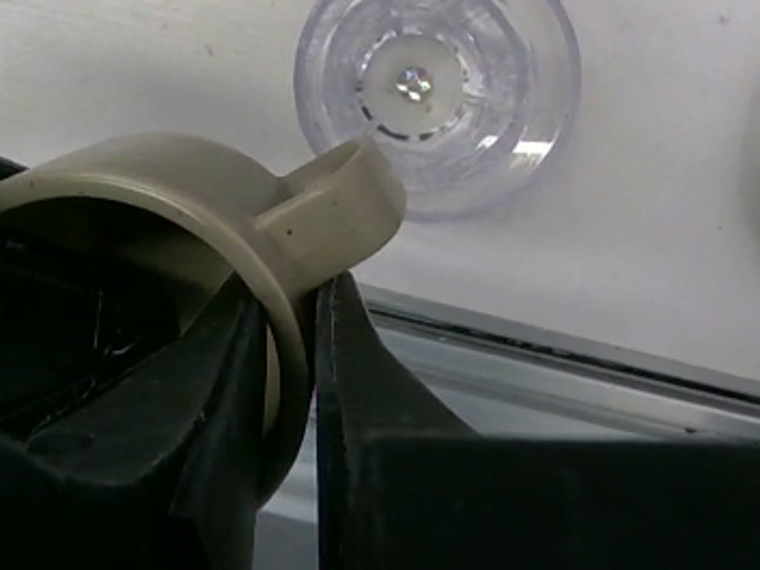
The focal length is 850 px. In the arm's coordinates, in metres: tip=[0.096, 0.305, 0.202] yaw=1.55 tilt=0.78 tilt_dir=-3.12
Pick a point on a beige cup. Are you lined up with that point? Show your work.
Beige cup: at (184, 207)
Spot straight below the gripper: (338, 187)
Error right in the image ≈ -0.013 m
Error up in the image ≈ 0.018 m, after correcting for the viewing angle (in raw pixels, the point is below the landing spot)
Image right, in the arm's axes = (cos(yaw), sin(yaw)) = (cos(1.55), sin(1.55)) = (0.021, 1.000)
Image up, in the arm's axes = (-sin(yaw), cos(yaw)) = (-1.000, 0.021)
Move = error right · image right + error up · image up = -0.013 · (0.021, 1.000) + 0.018 · (-1.000, 0.021) = (-0.018, -0.013) m
Target = tip + move = (0.096, 0.305) + (-0.018, -0.013) = (0.078, 0.292) m
Length of the move = √((-0.018)² + (-0.013)²) = 0.022 m
Lined up (within 0.02 m)? 0.022 ≥ 0.02, so no
